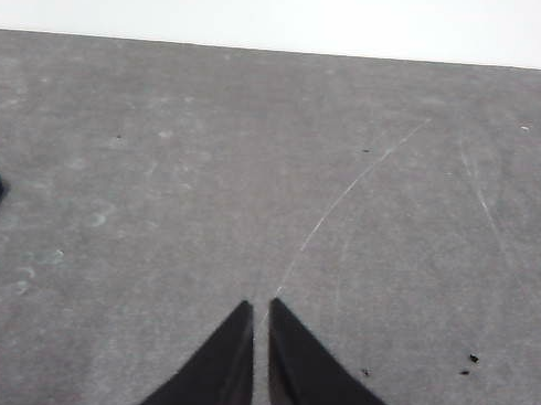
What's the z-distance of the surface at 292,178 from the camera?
42.0 cm.
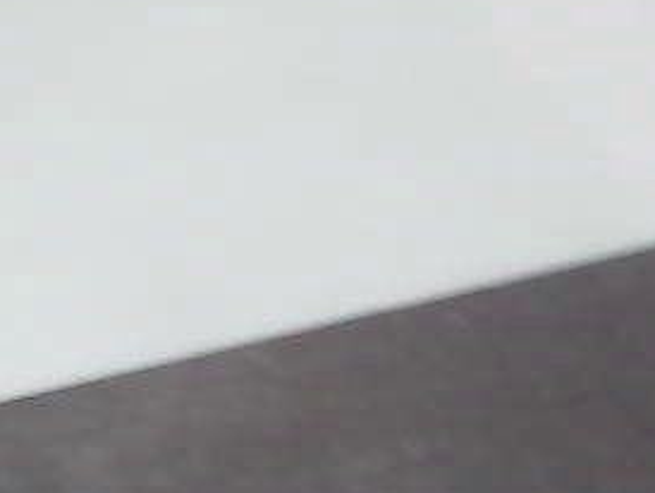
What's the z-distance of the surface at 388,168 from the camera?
75.2 cm.
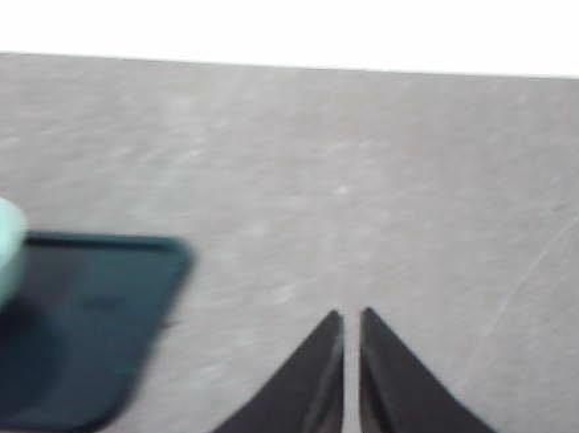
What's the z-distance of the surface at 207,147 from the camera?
60.2 cm.
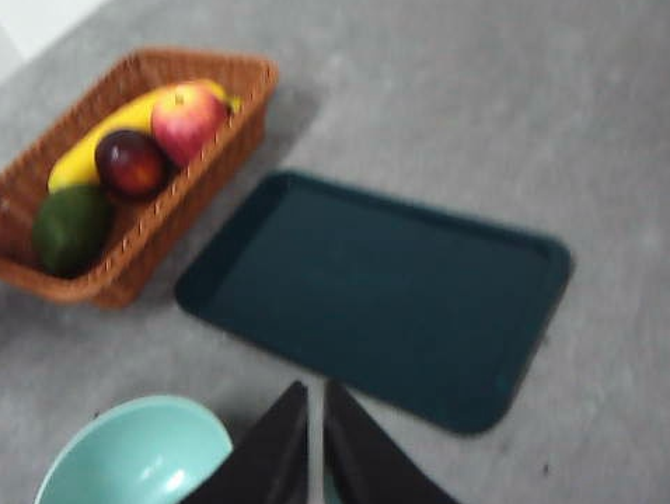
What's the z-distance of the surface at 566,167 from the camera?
51.0 cm.
